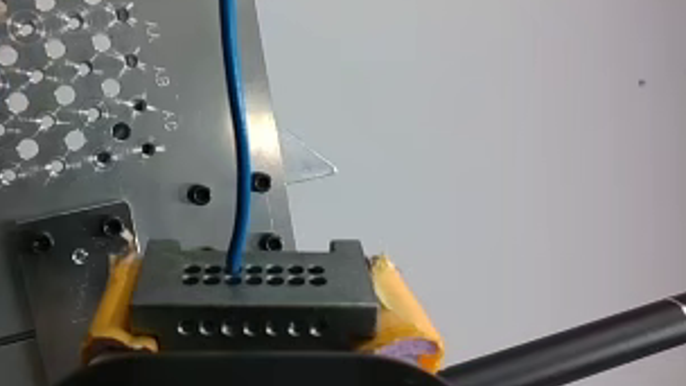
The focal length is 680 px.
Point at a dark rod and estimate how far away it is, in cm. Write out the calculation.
Position in the image: (596, 339)
Edges: (579, 325), (594, 372)
Size in pixels = sqrt((594 - 579)^2 + (372 - 325)^2) = 49 px
Physical size ≈ 2.9 cm
Distance = focal length * physical size / size in pixels = 680 * 2.9 / 49 = 40.2 cm
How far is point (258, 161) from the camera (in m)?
0.320
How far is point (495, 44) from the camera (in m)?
0.376
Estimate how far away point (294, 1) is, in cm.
34.4
